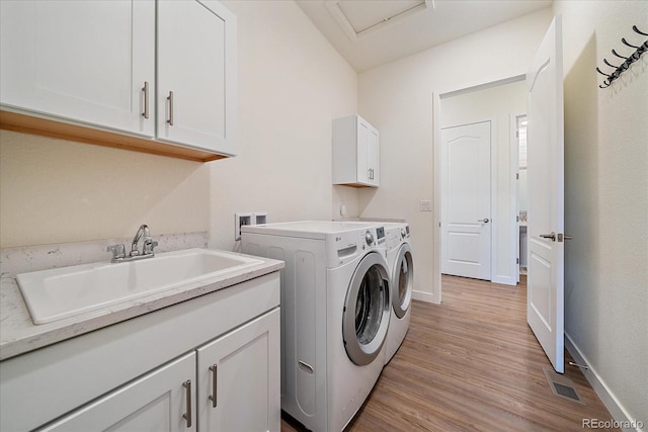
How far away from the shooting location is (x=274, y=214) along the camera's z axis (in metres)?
1.85

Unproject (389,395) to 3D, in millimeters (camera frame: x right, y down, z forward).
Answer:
(370, 1014, 1391)

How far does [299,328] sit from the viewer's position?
118 centimetres

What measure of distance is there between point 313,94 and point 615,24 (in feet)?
6.27

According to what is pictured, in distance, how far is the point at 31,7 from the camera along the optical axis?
26.7 inches

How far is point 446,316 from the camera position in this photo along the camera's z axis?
236 cm

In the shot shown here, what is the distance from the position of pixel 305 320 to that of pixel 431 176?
214cm

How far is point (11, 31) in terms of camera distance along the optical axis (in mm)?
644

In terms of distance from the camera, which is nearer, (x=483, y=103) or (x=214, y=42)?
(x=214, y=42)

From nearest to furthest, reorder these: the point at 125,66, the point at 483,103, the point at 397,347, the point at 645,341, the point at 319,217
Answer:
1. the point at 125,66
2. the point at 645,341
3. the point at 397,347
4. the point at 319,217
5. the point at 483,103

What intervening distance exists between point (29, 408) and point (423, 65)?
3.40 meters

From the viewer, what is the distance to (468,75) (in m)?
2.45

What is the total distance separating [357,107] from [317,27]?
3.35ft

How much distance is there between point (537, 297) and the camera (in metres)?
1.92

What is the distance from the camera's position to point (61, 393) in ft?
1.64

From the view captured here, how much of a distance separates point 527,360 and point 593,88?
179 cm

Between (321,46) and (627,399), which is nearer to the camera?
(627,399)

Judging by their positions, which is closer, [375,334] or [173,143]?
[173,143]

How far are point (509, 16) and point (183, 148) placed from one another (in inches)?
116

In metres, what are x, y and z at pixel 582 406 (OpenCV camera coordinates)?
(1.35, 0.99, 1.28)

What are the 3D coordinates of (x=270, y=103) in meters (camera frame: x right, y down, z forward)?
(-0.39, -0.83, 1.83)

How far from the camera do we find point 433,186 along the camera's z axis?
8.58 ft

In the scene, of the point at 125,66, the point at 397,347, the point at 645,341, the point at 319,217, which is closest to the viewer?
the point at 125,66
